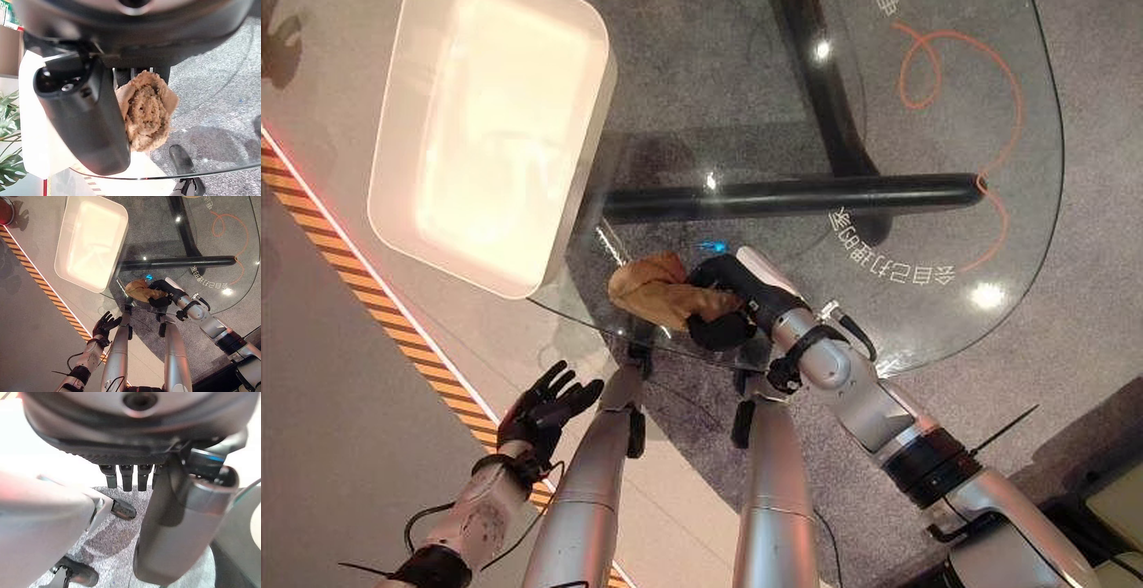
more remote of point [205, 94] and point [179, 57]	Point [205, 94]
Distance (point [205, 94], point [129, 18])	23.5 in
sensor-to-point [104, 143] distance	2.9 in
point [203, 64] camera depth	21.7 in
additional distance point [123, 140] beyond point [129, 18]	1.4 in
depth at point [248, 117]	18.3 in
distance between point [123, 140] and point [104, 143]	0.5 in
